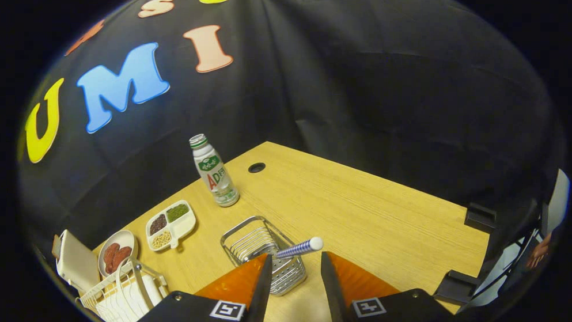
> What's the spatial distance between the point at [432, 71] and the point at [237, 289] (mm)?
The distance is about 752 mm.
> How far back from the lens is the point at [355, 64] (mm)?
Somewhere near 634 mm.
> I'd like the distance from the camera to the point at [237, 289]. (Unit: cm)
The depth is 7.9 cm.
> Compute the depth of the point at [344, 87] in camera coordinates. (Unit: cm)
72.5 cm.
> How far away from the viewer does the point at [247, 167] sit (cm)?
I'd estimate 60.5 cm.
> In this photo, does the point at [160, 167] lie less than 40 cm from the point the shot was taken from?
Nope
